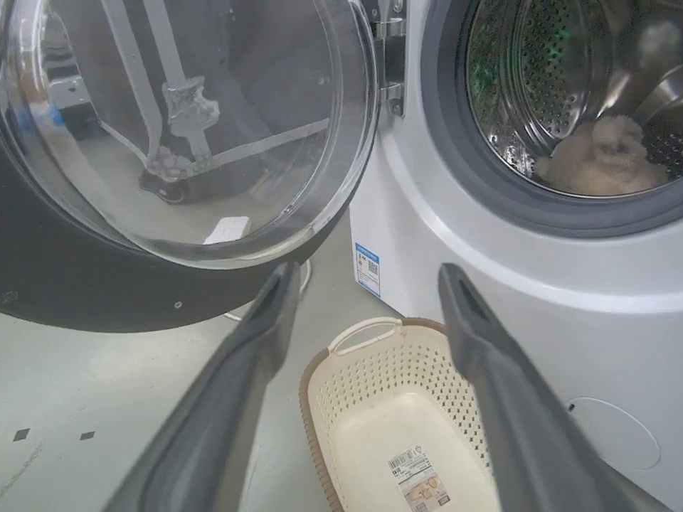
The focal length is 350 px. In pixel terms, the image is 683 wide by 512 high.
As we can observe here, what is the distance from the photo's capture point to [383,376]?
0.561 m

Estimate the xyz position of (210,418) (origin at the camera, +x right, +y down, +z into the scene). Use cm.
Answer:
(-2.4, 3.0, 6.4)

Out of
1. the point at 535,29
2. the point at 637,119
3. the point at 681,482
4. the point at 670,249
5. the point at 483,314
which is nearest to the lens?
the point at 483,314

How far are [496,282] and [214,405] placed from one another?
1.501 ft

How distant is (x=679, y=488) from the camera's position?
374 mm

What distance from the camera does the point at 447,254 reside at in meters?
0.509

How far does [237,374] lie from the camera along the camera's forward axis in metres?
0.074

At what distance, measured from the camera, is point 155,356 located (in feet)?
2.310

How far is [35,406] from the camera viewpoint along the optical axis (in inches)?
24.76

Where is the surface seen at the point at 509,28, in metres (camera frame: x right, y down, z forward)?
(0.319, -0.434, 0.630)

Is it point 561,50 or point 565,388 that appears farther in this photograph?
point 561,50

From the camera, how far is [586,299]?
378mm

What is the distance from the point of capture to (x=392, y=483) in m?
0.480

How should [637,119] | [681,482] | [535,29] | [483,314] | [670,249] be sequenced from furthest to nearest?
1. [535,29]
2. [637,119]
3. [681,482]
4. [670,249]
5. [483,314]

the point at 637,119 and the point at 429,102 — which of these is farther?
the point at 637,119

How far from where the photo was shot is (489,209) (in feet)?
1.453

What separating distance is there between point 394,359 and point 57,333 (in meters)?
0.738

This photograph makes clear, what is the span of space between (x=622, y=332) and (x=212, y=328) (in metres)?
0.697

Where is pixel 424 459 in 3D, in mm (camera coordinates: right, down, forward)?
(120, 297, 500)

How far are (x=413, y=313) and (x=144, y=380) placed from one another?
0.520m

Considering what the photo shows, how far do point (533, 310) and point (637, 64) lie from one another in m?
0.468

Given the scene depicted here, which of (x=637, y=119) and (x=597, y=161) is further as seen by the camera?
(x=637, y=119)

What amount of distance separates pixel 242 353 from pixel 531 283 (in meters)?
0.438
